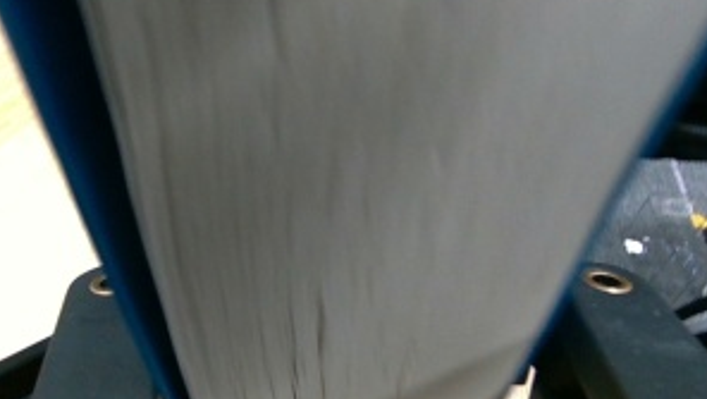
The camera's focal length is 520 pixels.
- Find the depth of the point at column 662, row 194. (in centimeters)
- 150.2 centimeters
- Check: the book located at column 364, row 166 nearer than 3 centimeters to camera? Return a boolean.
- false
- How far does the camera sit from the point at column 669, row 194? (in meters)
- 1.505 meters
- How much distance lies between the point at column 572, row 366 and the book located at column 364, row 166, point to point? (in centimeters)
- 4.7 centimeters
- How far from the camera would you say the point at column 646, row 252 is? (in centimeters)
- 132.1 centimeters
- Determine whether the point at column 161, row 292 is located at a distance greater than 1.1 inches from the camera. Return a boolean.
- true
